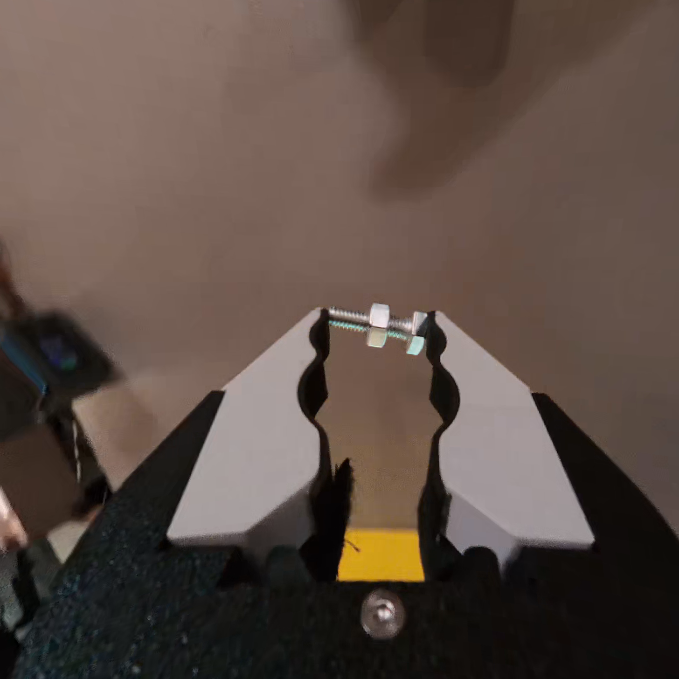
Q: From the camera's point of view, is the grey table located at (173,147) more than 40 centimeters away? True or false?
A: False
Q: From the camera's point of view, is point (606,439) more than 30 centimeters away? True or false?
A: False
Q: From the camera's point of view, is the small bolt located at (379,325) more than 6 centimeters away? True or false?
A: True
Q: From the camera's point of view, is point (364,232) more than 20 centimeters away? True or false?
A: True
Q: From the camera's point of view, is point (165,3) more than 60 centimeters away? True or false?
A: False
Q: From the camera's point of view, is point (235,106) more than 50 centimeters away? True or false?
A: False
